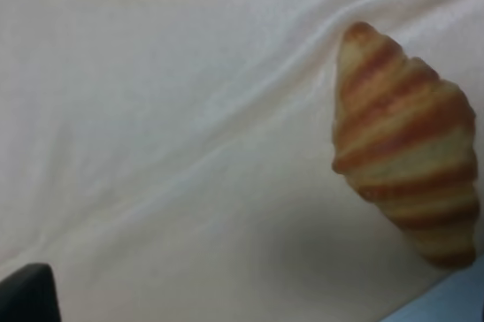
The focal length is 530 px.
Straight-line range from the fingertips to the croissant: nineteen centimetres.
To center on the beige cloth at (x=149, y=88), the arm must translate left.
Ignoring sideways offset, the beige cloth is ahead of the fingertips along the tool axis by twenty-one centimetres.
